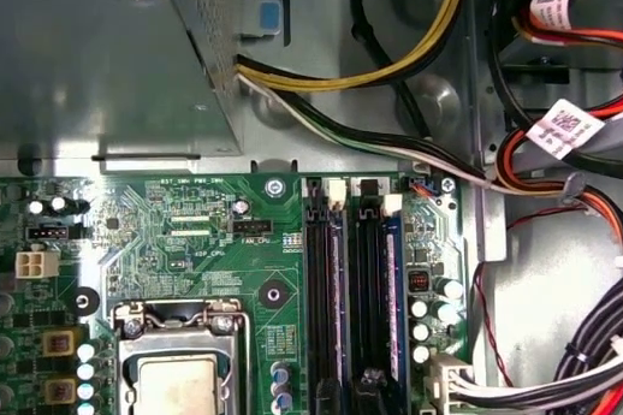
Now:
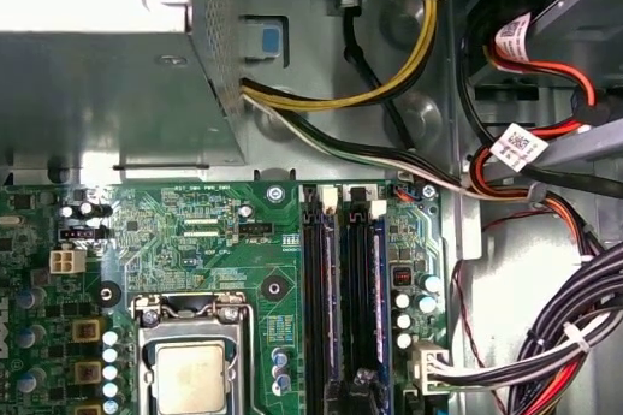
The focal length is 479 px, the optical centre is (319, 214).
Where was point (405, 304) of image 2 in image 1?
[422, 313]
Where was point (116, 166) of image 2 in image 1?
[95, 156]
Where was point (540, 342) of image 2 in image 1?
[582, 358]
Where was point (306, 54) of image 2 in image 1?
[309, 32]
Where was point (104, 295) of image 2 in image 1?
[79, 302]
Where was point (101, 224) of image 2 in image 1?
[77, 221]
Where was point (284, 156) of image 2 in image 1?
[285, 146]
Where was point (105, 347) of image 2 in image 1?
[80, 362]
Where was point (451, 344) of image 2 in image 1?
[472, 357]
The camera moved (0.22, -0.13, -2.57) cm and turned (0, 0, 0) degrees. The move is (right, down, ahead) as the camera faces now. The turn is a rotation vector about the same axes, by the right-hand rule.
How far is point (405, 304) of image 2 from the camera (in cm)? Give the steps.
Same point in image 1: (422, 313)
Lens distortion: small
Without the rotation = (422, 313) rotated by (0, 0, 0) degrees = (422, 313)
Disparity in x = 422 - 405 = 17 px
Pixels from centre = 422 - 319 = 103 px
Depth = (focal length × move right - pixels from centre × move ahead) / disparity = (479 × 0.22 - 103 × (-2.57)) / 17 = (105.38 - (-264.71)) / 17 = 370.09 / 17 = 21.8 cm
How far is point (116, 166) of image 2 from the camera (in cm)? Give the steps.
Same point in image 1: (95, 156)
Lens distortion: small
Without the rotation = (95, 156) rotated by (0, 0, 0) degrees = (95, 156)
Disparity in x = 95 - 116 = -21 px
Pixels from centre = 95 - 319 = -224 px
Depth = (focal length × move right - pixels from centre × move ahead) / disparity = (479 × 0.22 - (-224) × (-2.57)) / (-21) = (105.38 - 575.68) / (-21) = -470.3 / (-21) = 22.4 cm
